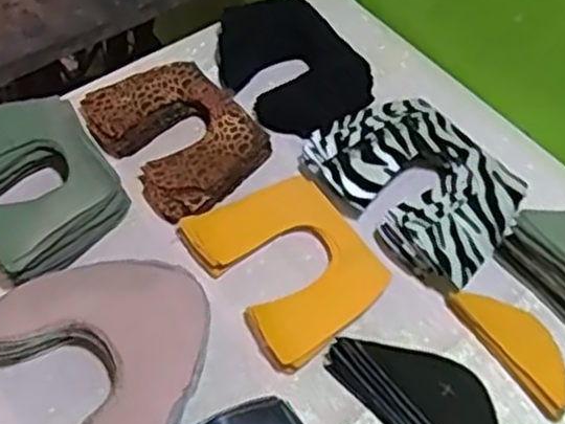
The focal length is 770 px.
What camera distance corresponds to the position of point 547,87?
79.4cm

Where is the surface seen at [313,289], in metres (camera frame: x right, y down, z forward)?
(0.024, 0.064, 0.680)

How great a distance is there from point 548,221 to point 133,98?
0.390 metres

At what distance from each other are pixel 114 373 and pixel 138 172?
0.740 feet

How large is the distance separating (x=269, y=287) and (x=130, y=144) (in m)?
0.201

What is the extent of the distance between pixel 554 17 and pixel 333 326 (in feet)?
1.130

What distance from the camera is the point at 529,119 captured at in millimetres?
845

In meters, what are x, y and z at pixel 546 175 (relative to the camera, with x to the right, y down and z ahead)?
(0.244, -0.038, 0.780)

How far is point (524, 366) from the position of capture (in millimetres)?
669

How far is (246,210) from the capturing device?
28.13 inches

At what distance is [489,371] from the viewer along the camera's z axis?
0.681 m

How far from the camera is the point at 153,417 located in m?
0.568

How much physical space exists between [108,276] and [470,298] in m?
0.302

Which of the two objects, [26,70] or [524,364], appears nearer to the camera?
[524,364]

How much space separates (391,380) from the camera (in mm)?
634

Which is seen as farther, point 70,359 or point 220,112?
point 220,112

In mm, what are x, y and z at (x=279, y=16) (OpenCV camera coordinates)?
(-2, -215, 840)

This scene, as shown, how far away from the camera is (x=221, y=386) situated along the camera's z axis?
25.53 inches

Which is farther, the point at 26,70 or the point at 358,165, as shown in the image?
the point at 26,70

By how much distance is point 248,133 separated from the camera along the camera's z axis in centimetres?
75.2

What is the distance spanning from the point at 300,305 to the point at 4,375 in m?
0.253

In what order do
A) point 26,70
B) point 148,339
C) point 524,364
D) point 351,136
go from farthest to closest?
point 26,70
point 351,136
point 524,364
point 148,339

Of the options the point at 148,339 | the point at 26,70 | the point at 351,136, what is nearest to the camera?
the point at 148,339
